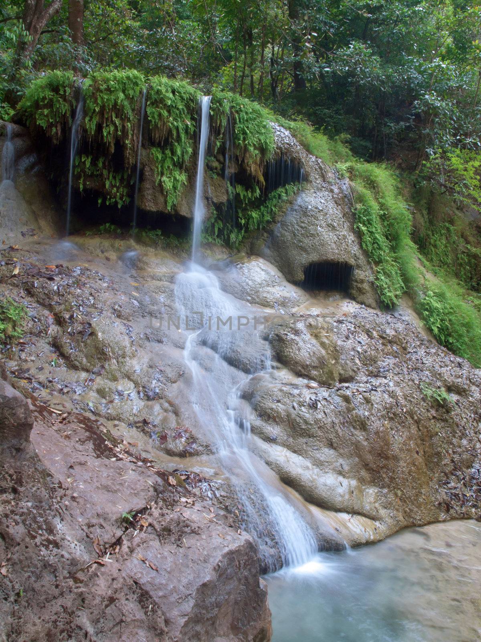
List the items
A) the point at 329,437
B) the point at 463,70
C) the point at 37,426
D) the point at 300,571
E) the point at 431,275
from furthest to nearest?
1. the point at 463,70
2. the point at 431,275
3. the point at 329,437
4. the point at 300,571
5. the point at 37,426

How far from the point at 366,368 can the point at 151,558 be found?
5.07 metres

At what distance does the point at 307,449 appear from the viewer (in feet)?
20.2

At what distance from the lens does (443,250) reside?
1395 cm

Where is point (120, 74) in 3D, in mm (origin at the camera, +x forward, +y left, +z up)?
(8711, 2209, 4525)

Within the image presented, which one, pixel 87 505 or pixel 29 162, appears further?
pixel 29 162

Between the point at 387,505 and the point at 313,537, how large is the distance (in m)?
1.42

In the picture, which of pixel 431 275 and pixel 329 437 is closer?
pixel 329 437

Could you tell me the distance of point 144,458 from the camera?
16.1 feet

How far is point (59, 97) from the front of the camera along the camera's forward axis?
862 centimetres

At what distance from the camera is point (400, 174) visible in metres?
14.1

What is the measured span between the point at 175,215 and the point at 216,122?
6.62ft

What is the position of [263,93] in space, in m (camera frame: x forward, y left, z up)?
(16.23, -0.78, 7.79)

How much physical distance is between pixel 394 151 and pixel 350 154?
10.2ft

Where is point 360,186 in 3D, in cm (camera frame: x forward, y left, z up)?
(1145, -289, 324)

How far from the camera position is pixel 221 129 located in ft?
31.4

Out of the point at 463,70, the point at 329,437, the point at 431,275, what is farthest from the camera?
the point at 463,70

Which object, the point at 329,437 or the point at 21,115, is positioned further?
the point at 21,115

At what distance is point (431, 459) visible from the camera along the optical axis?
7.10 meters

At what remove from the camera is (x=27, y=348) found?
5738 millimetres

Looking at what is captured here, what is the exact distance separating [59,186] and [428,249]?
10114 millimetres

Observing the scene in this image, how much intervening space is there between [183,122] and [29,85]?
365cm

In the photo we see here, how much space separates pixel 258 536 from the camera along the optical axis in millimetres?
5004
